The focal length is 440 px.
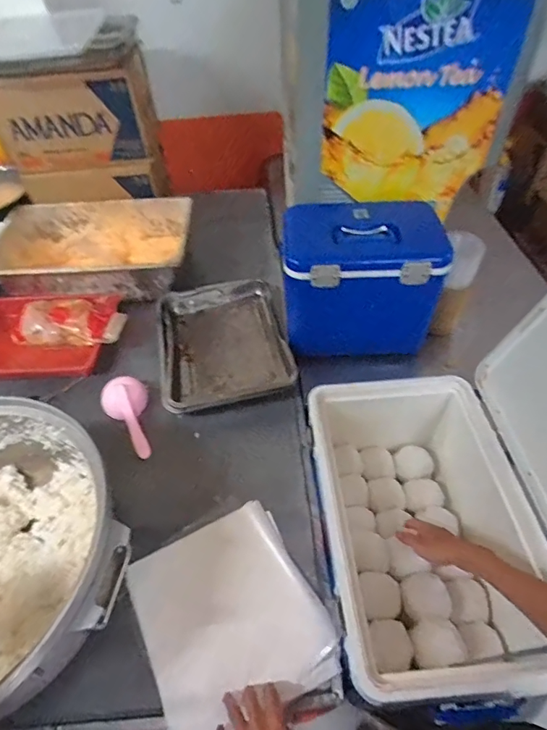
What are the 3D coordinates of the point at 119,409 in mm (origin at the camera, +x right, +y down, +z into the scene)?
(-319, 92, 907)

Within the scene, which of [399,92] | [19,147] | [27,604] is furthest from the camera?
[19,147]

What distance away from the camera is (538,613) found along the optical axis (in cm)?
55.1

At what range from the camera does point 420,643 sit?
68.8 centimetres

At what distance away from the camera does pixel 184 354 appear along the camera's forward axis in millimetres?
1040

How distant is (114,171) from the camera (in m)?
1.24

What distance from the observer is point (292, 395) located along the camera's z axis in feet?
3.09

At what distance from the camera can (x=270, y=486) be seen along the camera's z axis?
84.6cm

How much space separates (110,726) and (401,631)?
444mm

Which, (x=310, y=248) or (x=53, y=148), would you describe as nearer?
(x=310, y=248)

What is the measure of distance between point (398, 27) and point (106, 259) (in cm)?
100.6

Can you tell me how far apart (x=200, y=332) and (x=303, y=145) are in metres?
0.52

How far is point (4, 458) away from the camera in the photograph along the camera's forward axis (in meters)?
0.84

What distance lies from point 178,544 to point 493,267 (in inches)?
32.82

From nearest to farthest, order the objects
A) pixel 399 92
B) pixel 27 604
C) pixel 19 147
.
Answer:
pixel 27 604 < pixel 399 92 < pixel 19 147

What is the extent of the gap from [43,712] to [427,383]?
0.81m

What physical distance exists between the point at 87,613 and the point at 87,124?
1.15 m

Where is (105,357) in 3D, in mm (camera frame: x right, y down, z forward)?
(-406, -18, 1056)

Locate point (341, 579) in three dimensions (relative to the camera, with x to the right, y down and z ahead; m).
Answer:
(0.099, 0.312, 0.635)

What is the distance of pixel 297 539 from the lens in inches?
30.41

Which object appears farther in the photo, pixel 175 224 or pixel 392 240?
pixel 175 224

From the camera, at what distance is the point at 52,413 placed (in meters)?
0.73

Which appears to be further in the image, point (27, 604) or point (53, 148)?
point (53, 148)
